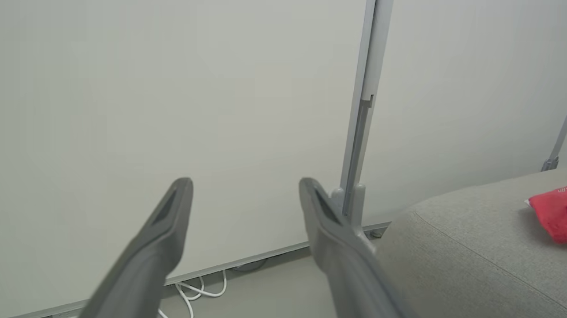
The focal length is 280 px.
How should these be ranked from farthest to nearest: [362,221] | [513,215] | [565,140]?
1. [565,140]
2. [362,221]
3. [513,215]

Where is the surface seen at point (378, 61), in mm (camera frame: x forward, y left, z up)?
(736, -239, 247)

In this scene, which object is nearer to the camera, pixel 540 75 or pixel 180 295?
pixel 180 295

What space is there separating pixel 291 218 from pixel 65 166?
1.799 ft

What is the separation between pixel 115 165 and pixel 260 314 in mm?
494

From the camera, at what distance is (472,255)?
440 millimetres

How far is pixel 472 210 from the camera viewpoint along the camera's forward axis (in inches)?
20.35

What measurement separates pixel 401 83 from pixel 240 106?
463mm

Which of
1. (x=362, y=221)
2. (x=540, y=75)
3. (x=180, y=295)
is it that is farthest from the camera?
(x=540, y=75)

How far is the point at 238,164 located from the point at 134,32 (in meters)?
0.337

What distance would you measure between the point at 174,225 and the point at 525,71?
4.477ft

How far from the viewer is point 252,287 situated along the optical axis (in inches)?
30.01

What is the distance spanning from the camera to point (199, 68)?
1.774 ft

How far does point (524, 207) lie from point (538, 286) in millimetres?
188

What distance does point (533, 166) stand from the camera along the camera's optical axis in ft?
4.453

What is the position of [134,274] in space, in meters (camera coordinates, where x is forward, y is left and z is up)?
(0.064, 0.036, -0.028)

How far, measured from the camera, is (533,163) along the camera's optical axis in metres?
1.345

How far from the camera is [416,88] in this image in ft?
2.726

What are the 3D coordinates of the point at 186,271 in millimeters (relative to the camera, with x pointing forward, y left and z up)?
(678, 242, -285)

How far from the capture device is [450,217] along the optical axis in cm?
51.2

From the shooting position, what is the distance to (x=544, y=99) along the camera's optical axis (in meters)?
1.194

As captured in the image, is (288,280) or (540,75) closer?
(288,280)

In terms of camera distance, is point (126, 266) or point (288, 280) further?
point (288, 280)
